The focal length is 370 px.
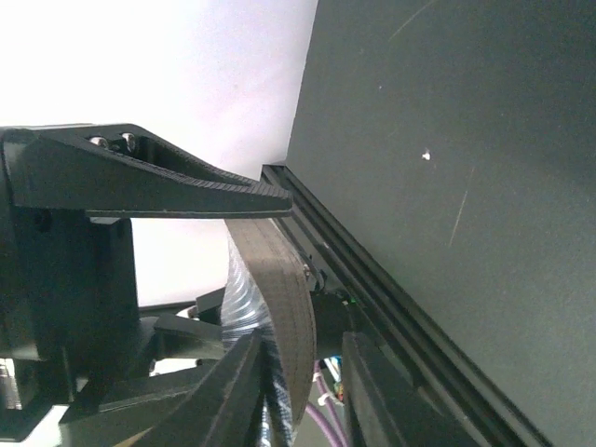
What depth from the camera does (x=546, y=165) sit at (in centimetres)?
20.5

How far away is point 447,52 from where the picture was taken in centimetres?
26.4

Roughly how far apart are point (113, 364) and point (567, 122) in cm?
25.1

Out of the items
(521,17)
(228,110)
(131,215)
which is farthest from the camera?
(228,110)

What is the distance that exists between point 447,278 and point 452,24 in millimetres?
185

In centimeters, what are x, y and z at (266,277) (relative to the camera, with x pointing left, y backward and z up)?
(0.6, -8.6, -1.3)

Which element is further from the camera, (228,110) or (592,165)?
(228,110)

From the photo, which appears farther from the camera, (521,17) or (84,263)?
(521,17)

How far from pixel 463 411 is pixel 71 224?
0.275m

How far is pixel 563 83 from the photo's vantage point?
195 mm

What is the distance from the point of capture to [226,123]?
0.543 metres

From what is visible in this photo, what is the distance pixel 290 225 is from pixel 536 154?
335mm

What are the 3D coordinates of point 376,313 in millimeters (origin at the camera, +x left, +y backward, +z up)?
(-77, -340, -83)

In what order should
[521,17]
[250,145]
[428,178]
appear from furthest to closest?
[250,145], [428,178], [521,17]

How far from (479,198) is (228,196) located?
19.6 centimetres

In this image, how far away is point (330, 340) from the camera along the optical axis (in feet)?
1.102

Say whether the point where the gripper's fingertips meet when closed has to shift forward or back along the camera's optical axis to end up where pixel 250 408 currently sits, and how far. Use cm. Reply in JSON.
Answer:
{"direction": "back", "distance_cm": 2.0}

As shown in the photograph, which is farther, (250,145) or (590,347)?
(250,145)

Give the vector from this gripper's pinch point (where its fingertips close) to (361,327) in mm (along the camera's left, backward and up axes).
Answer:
(-60, -245, -63)

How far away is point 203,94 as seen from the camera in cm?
50.8

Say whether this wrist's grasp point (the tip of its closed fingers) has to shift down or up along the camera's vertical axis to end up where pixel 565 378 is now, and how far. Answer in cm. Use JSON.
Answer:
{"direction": "down", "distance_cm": 5.2}

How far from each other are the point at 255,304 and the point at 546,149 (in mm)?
200

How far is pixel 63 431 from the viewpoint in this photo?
0.118 meters

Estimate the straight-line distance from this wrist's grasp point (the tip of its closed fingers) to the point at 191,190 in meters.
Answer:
0.057

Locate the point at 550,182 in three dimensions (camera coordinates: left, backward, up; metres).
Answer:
(-0.144, -0.203, 0.024)

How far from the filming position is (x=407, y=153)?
0.305 m

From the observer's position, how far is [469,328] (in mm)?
254
